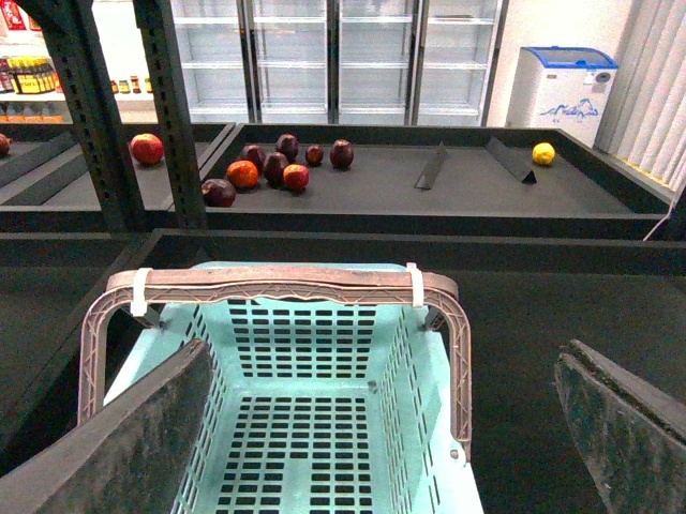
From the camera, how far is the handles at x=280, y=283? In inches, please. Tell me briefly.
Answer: Estimated at 12.0 inches.
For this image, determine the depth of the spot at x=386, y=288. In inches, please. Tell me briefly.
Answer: Approximately 12.2 inches.
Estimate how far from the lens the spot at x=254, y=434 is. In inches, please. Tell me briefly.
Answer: Maybe 21.4 inches.
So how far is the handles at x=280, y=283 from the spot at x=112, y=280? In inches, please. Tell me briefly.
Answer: 4.8 inches
